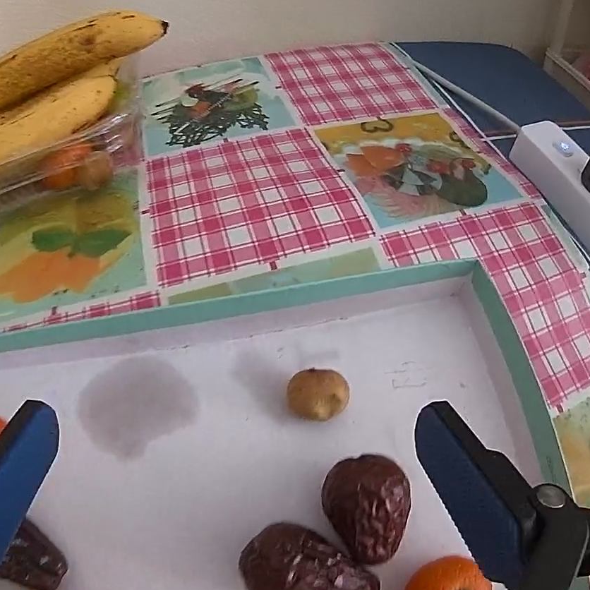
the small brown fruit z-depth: 17 cm.
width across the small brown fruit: 3 cm.
